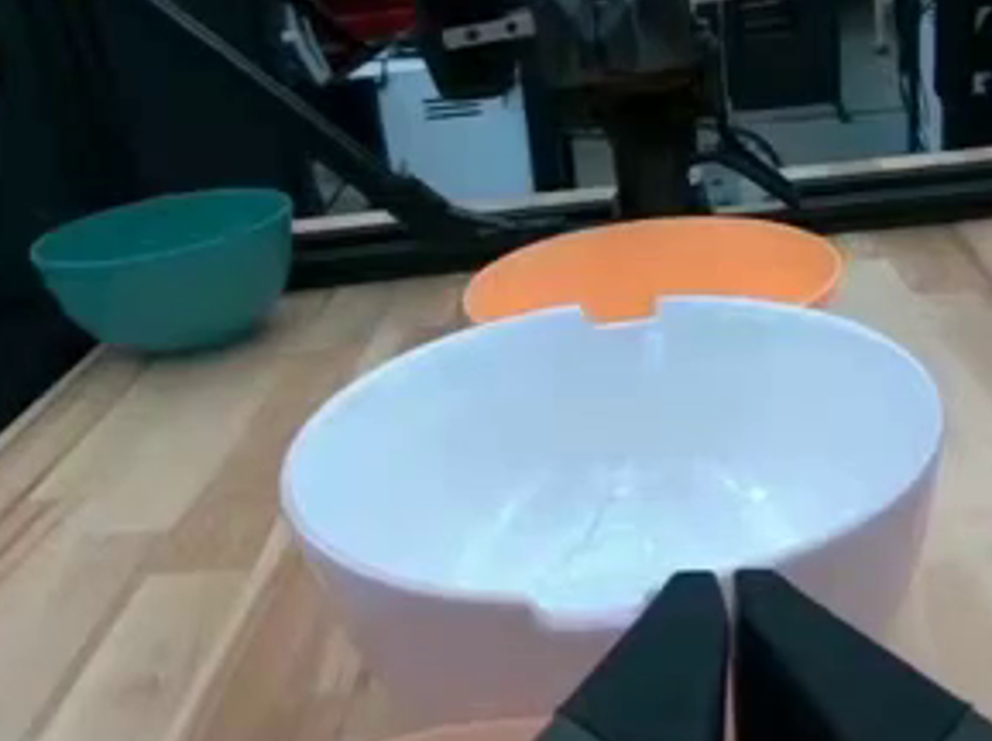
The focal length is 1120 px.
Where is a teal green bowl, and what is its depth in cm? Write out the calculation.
Position in the image: (163, 272)
Edge pixels: (54, 291), (288, 257)
Span in the image = sqrt((288 - 54)^2 + (291 - 257)^2) = 236 px
True span: about 12.8 cm
Depth = focal length * true span / span in the image = 1120 * 12.8 / 236 = 60.7 cm
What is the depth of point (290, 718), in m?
0.353
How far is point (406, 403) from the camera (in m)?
0.352
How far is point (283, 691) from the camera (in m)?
0.366
